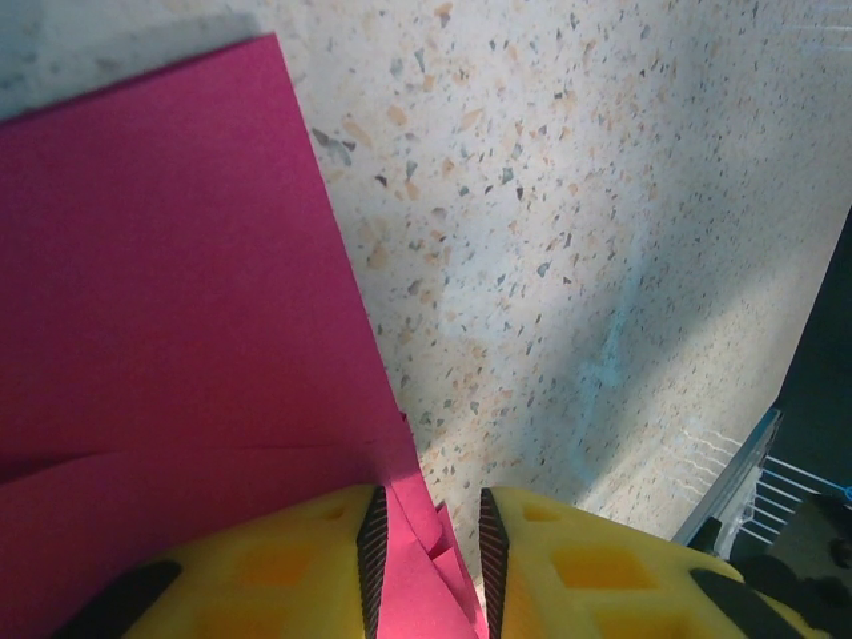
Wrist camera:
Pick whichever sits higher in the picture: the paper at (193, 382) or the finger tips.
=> The paper at (193, 382) is higher in the picture.
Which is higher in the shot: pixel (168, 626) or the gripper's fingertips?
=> The gripper's fingertips are higher in the shot.
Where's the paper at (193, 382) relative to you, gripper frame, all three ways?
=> Relative to the gripper's fingertips, the paper at (193, 382) is positioned 2.8 centimetres to the left, 3.9 centimetres up and 1.8 centimetres back.
